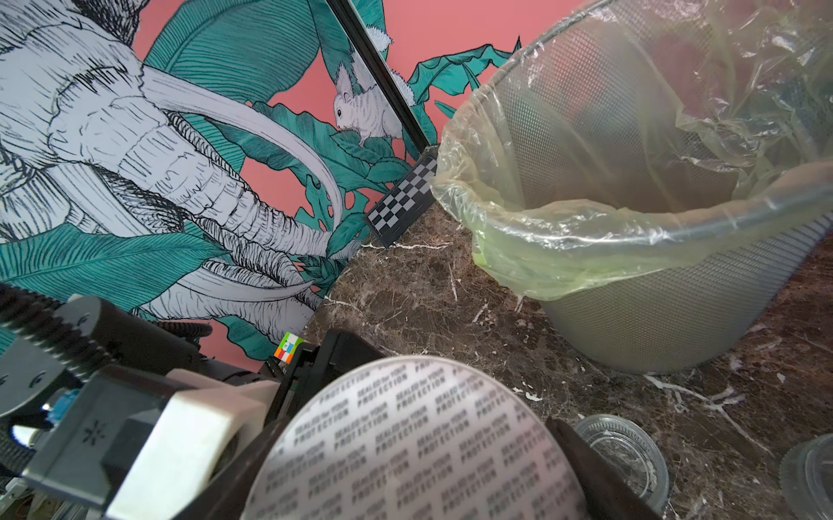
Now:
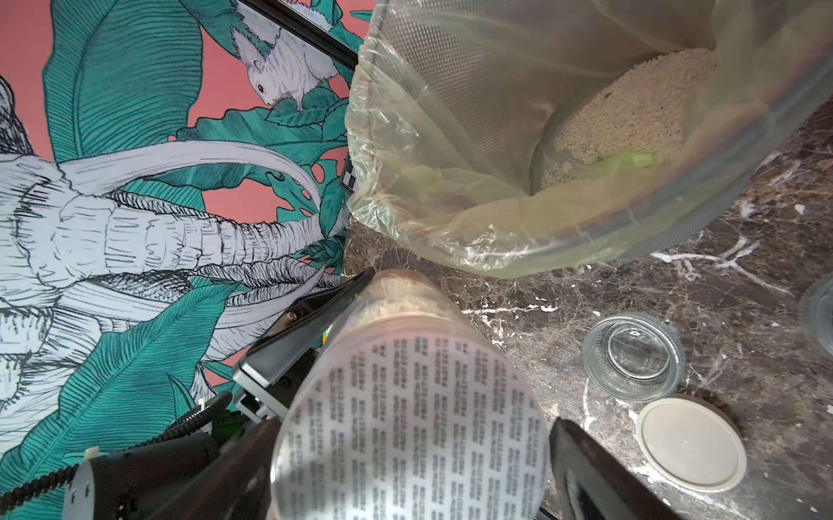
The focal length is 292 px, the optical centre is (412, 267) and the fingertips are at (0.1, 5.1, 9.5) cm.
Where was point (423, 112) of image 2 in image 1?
[504, 156]
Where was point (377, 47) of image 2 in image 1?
[489, 94]
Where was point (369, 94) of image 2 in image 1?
[471, 118]
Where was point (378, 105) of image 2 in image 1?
[476, 129]
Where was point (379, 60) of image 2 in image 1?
[486, 103]
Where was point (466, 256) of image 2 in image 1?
[542, 238]
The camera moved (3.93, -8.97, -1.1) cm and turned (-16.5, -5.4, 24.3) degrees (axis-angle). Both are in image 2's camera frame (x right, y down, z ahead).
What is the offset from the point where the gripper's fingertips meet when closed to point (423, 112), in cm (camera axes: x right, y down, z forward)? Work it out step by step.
In image 1: (504, 156)
Lens distortion: small
With the camera's turn undone = (504, 156) rotated by (16.5, 5.4, -24.3) degrees = (469, -3)
Shift in y = -3 - 112 = -115 px
Pixels from centre = -3 - 267 = -270 px
Depth = (focal length · move down - pixels from centre · move ahead) / shift = (292 · (-8.97) - (-270) · (-1.1)) / (-115) = (-2619.24 - 297) / (-115) = -2916.24 / (-115) = 25.4 cm
Right of the camera ≈ 0.9 cm
Down from the camera ≈ -12.6 cm
From the fingertips = (right, down, depth) - fingertips = (0.9, -12.6, 25.4) - (0.1, 5.1, 9.5) = (0.8, -17.7, 15.9) cm
Would the fingertips close on that exact spot? no
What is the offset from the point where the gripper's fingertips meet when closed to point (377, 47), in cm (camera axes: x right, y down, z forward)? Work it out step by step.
In image 1: (489, 94)
Lens distortion: small
With the camera's turn undone = (489, 94) rotated by (16.5, 5.4, -24.3) degrees = (420, -82)
Shift in y = -82 - 47 = -129 px
Pixels from centre = -82 - 267 = -349 px
Depth = (focal length · move down - pixels from centre · move ahead) / shift = (292 · (-8.97) - (-349) · (-1.1)) / (-129) = (-2619.24 - 383.9) / (-129) = -3003.14 / (-129) = 23.3 cm
Right of the camera ≈ -2.8 cm
Down from the camera ≈ -16.4 cm
From the fingertips = (right, down, depth) - fingertips = (-2.8, -16.4, 23.3) - (0.1, 5.1, 9.5) = (-2.9, -21.5, 13.8) cm
Would the fingertips close on that exact spot? no
